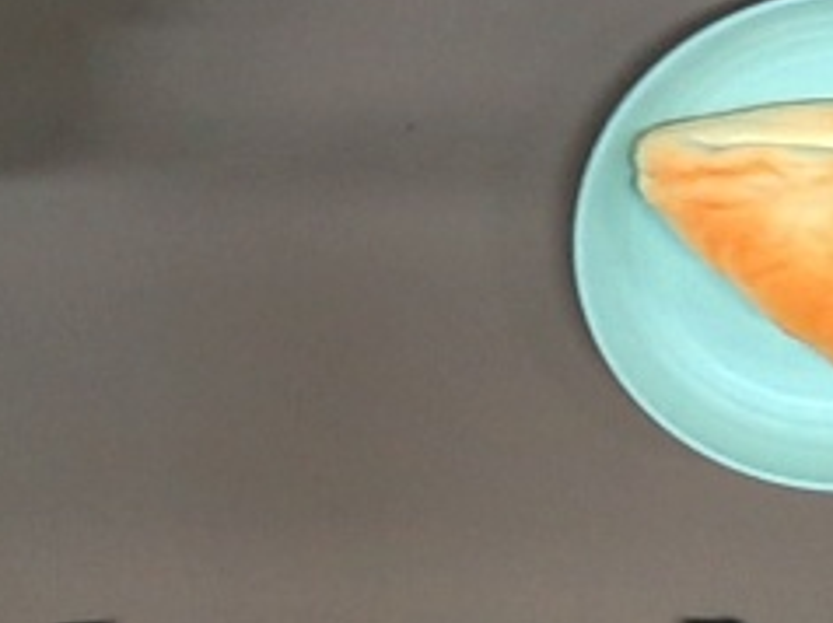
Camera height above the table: 0.486 m
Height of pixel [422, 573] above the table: 0.000 m
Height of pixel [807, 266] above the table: 0.043 m
